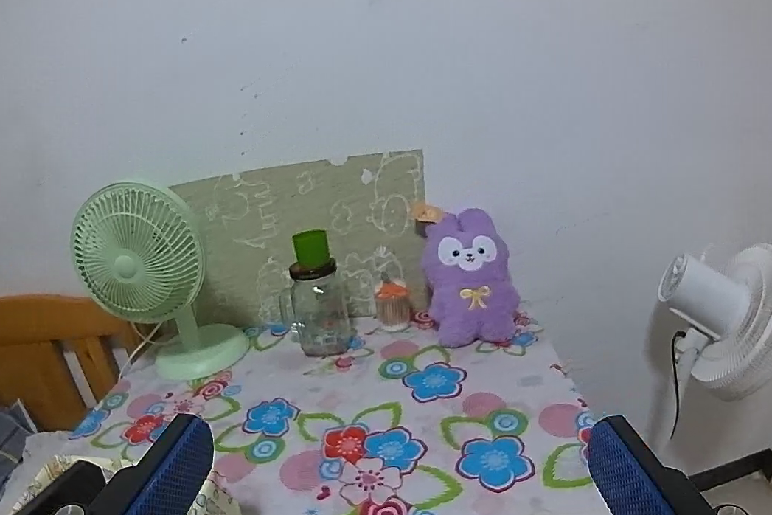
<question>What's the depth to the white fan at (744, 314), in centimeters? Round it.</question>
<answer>60 centimeters.</answer>
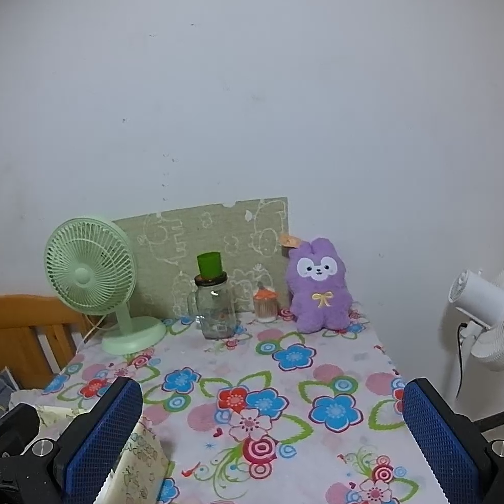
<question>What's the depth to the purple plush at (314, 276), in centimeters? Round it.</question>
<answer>69 centimeters.</answer>
